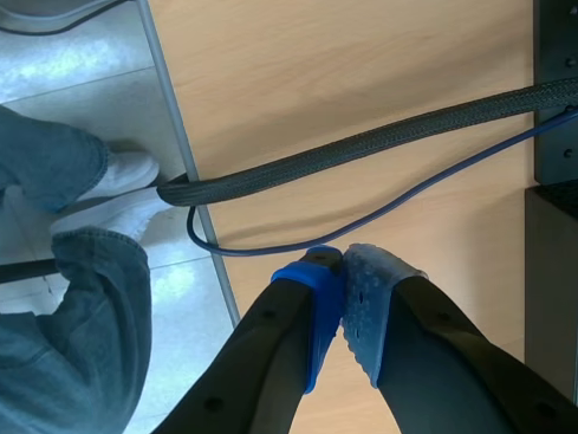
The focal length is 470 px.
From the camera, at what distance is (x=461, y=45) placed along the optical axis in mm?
302

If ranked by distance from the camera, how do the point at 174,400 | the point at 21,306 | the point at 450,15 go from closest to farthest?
the point at 450,15 → the point at 21,306 → the point at 174,400

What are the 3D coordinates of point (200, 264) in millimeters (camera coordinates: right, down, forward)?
(-213, 115, 1124)

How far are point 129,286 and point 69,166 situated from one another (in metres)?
0.250

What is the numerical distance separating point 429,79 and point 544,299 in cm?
17.8

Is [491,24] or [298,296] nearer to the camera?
[298,296]

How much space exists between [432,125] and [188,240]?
882mm

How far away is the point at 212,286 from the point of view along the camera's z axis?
1146mm

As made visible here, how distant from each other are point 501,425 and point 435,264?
0.301 meters

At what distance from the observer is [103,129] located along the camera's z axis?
3.348 feet

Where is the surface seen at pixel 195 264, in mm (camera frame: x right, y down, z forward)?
(-225, 115, 1124)

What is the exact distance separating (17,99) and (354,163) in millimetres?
931

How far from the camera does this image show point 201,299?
1.159 m

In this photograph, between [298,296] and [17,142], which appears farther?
[17,142]

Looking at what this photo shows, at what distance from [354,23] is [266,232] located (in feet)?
0.496

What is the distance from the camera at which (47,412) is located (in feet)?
2.131

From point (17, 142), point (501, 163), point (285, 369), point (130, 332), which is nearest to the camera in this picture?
point (285, 369)

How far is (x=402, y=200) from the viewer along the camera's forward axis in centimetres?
33.2

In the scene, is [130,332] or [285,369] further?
[130,332]

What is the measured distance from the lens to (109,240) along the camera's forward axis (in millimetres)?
978

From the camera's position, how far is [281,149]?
0.322 metres

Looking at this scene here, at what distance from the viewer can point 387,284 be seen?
0.106m

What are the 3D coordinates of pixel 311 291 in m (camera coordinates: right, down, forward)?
(0.005, 0.017, 0.106)
